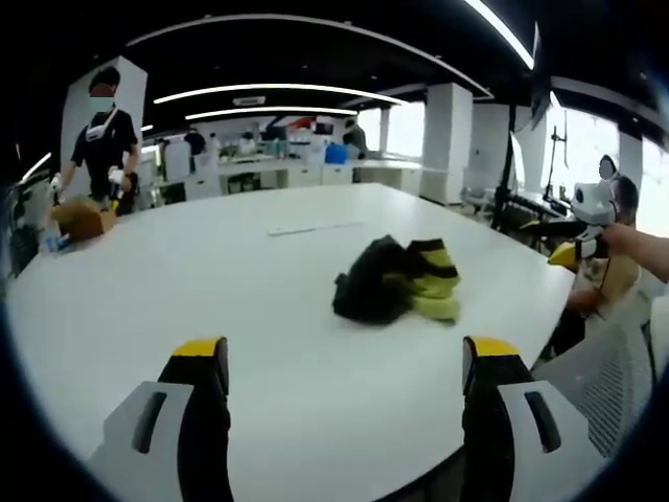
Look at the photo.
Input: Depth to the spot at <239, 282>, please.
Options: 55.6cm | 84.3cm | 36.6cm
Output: 36.6cm
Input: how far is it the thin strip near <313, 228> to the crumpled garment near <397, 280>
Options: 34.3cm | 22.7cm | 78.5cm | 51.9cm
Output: 34.3cm
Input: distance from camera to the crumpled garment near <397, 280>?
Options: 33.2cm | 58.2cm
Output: 33.2cm
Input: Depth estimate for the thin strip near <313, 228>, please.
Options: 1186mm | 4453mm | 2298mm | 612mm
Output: 612mm
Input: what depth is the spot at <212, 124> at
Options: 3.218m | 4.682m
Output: 4.682m
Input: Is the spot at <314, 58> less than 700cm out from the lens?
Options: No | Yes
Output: Yes
